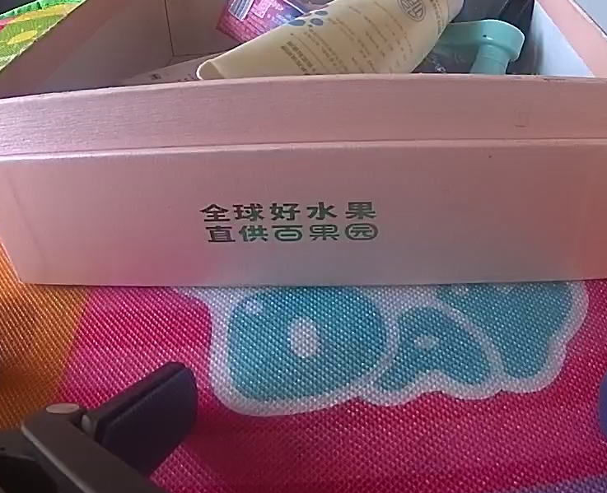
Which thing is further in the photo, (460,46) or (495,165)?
(460,46)

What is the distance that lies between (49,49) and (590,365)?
0.21m

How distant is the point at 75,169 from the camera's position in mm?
169

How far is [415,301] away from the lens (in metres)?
0.18

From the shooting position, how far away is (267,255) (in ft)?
0.60

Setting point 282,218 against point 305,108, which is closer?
point 305,108

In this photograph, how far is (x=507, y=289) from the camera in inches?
7.15

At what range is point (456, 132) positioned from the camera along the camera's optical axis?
153 millimetres

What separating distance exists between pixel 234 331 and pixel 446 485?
0.08 m

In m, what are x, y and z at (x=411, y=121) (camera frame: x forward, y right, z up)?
(0.152, 0.027, 0.032)

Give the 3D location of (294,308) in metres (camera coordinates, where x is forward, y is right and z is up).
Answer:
(0.186, -0.003, -0.019)

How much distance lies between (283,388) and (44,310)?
89mm

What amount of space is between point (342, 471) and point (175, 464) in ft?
0.14

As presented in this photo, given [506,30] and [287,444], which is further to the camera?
[506,30]

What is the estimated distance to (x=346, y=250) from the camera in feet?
0.58

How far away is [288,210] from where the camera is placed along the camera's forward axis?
0.560 feet

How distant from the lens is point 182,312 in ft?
0.62

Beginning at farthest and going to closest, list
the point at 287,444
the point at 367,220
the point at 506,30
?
1. the point at 506,30
2. the point at 367,220
3. the point at 287,444

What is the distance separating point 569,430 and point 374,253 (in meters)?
0.07

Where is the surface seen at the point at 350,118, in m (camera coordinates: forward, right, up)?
(0.153, 0.012, 0.032)

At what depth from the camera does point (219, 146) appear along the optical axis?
6.33 inches

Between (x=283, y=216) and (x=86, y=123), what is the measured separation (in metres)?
0.06

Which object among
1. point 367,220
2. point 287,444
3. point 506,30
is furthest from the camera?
point 506,30
